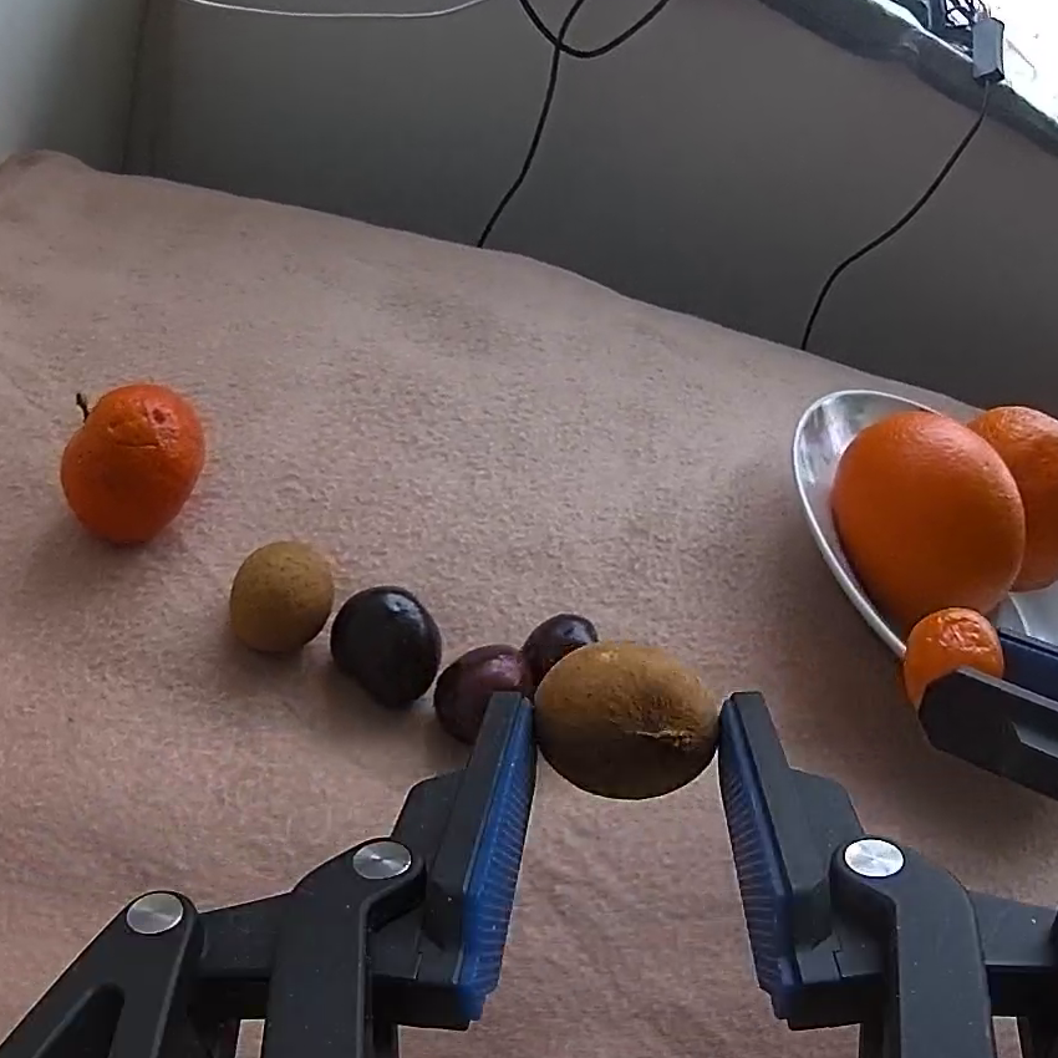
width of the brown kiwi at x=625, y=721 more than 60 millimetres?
no
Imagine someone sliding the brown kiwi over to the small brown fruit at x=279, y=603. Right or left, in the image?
left
